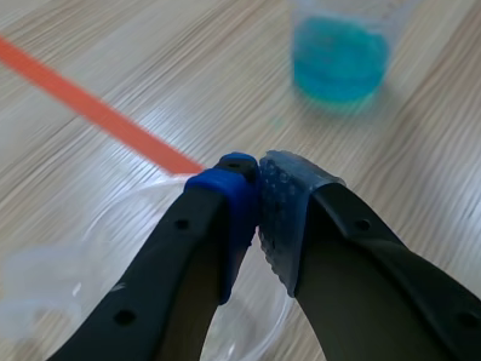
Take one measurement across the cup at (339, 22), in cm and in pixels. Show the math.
Real size ≈ 8.5 cm
Opposite edges: (290, 0), (394, 46)
Size in pixels = √((394 − 290)² + (46 − 0)²) = 114 px
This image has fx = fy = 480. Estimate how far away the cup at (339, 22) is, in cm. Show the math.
Depth = focal length × real size ÷ size in pixels = 480 × 8.5 ÷ 114 = 35.8 cm
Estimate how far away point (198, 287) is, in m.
0.078
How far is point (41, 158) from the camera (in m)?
0.338
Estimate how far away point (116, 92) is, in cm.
37.8
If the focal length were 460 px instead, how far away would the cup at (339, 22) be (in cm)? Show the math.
Depth = focal length × real size ÷ size in pixels = 460 × 8.5 ÷ 114 = 34.3 cm
